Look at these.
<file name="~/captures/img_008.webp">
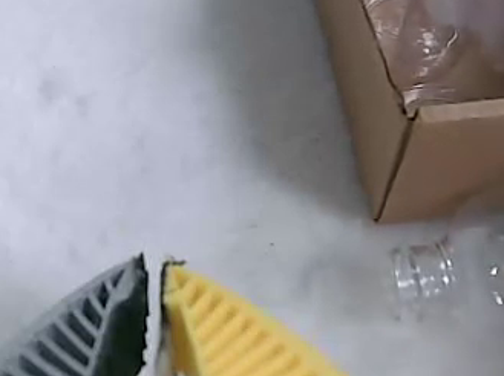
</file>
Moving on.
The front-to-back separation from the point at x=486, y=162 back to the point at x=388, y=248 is 26 mm.
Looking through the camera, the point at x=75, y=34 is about 238 mm away.
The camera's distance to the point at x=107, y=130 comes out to 218 mm.
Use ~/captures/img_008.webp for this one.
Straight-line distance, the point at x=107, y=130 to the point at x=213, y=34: 51 mm.
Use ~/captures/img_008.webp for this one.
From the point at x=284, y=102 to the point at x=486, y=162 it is 71 mm.
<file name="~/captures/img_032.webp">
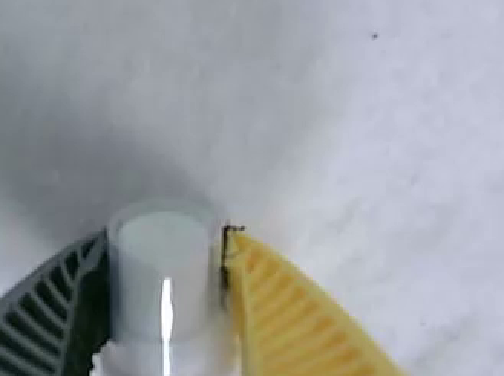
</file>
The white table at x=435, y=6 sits 124 mm from the camera.
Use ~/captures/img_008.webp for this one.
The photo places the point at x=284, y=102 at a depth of 222 mm.
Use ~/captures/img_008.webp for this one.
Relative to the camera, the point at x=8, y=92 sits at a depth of 226 mm.
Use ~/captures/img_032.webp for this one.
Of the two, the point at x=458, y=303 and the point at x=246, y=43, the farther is the point at x=458, y=303.
